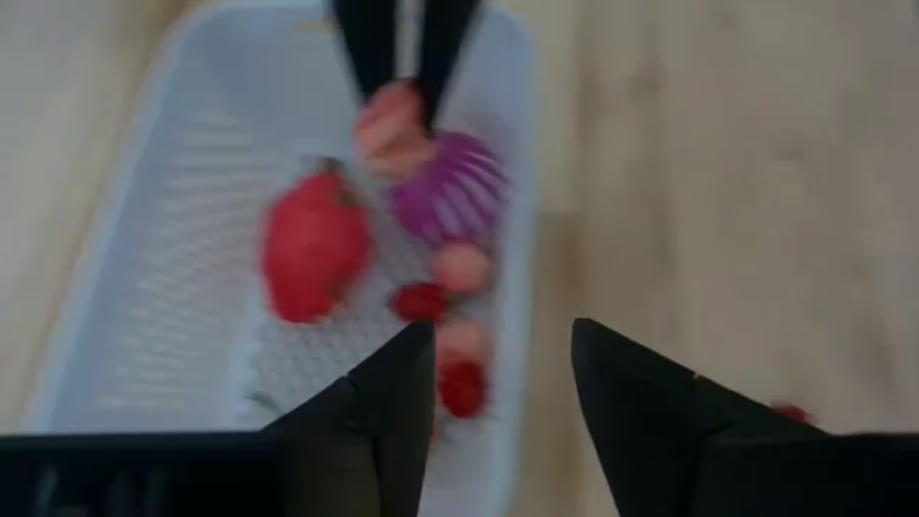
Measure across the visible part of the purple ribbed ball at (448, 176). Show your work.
True span ~ 5.4 cm
Opposite edges: (441, 244), (453, 132)
Apparent span = sqrt((453 - 441)**2 + (244 - 132)**2) = 113 px
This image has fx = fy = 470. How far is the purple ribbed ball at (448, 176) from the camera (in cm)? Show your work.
Distance from the camera = focal length * true span / apparent span = 470 * 5.4 / 113 = 22.5 cm
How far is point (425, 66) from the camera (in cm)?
13.9
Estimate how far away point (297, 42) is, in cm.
21.3
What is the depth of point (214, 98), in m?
0.22
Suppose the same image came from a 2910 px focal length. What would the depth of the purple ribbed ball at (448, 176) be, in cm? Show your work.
Distance from the camera = focal length * true span / apparent span = 2910 * 5.4 / 113 = 139.1 cm
